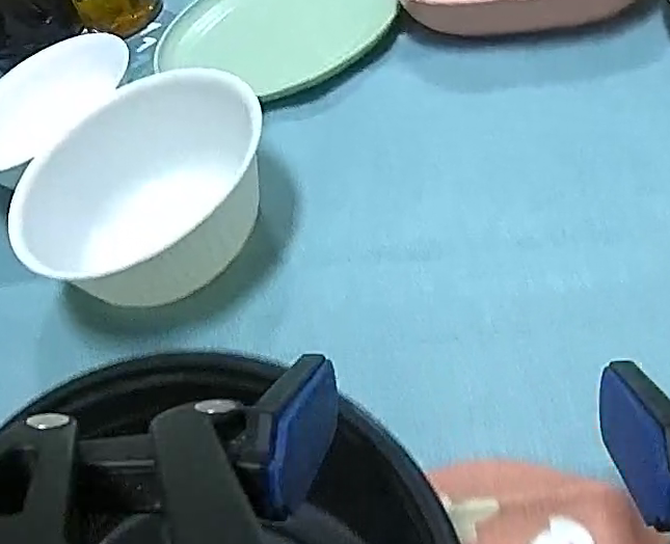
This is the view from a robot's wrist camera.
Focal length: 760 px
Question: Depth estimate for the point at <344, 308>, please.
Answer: approximately 28 centimetres

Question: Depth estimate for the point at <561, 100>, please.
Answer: approximately 32 centimetres

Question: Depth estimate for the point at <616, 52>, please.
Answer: approximately 33 centimetres

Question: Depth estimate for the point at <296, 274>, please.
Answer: approximately 30 centimetres

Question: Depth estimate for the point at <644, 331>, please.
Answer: approximately 24 centimetres

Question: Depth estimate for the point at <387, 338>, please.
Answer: approximately 27 centimetres

